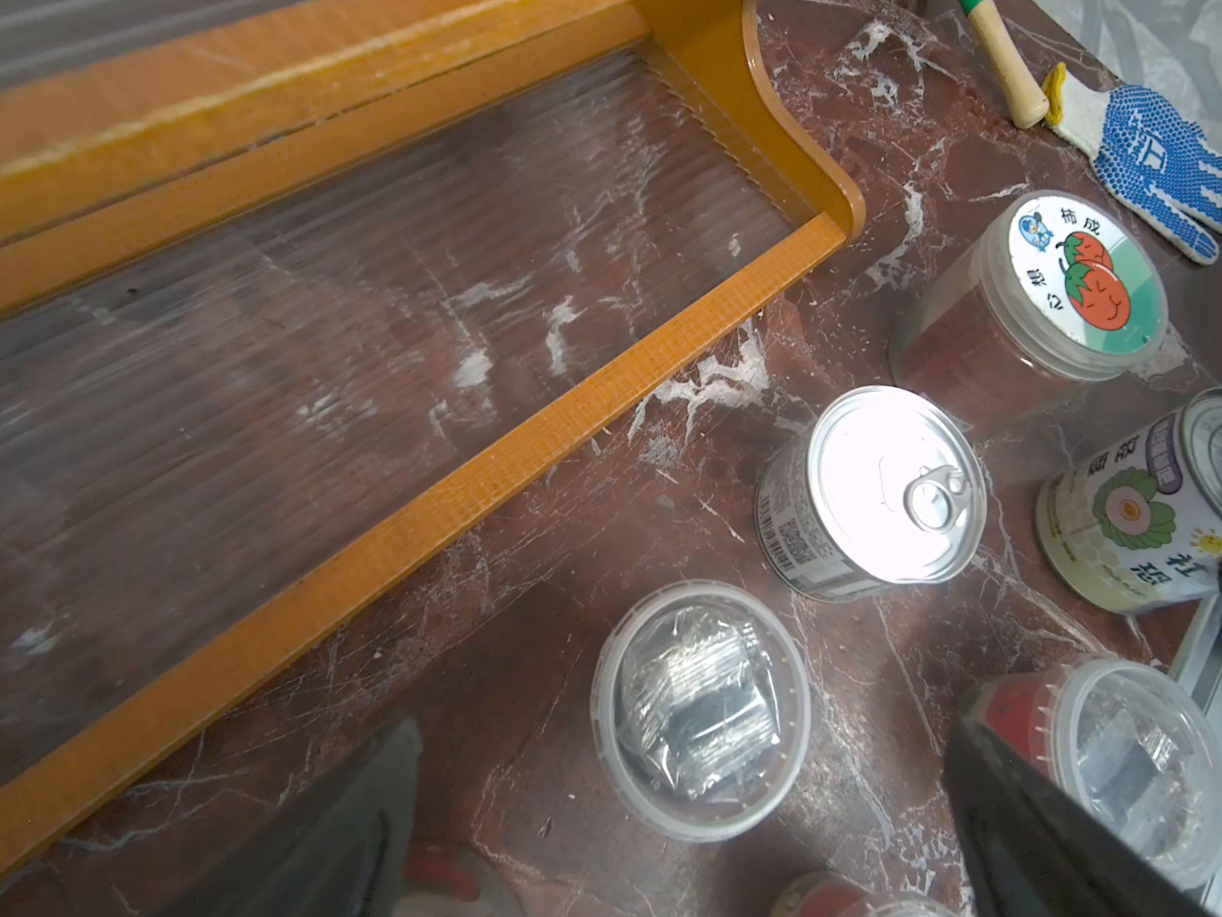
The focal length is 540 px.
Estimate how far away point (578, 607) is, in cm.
22.7
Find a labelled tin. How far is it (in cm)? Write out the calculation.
Location: (869, 503)
Opposite edges: (846, 393), (887, 588)
Apparent span = √((887 - 846)² + (588 - 393)²) = 199 px
Actual span ≈ 7.1 cm
Distance = focal length · actual span / apparent span = 540 · 7.1 / 199 = 19.3 cm
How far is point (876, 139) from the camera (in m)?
0.363
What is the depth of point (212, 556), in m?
0.205
